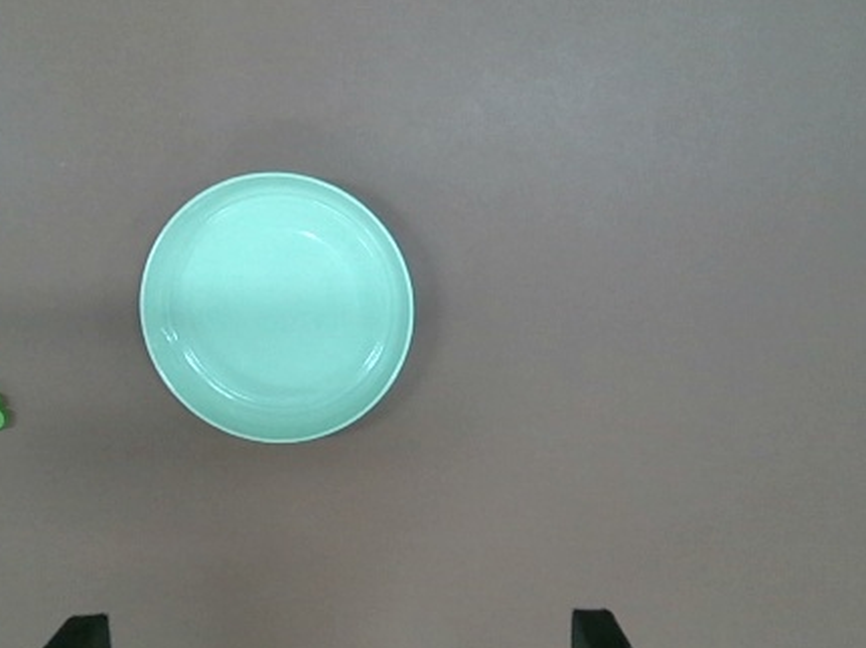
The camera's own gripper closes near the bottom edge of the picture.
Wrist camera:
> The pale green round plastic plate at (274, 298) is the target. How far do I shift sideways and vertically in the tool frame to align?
left by 74mm, up by 42mm
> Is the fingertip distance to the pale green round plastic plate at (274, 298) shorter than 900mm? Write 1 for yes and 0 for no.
1
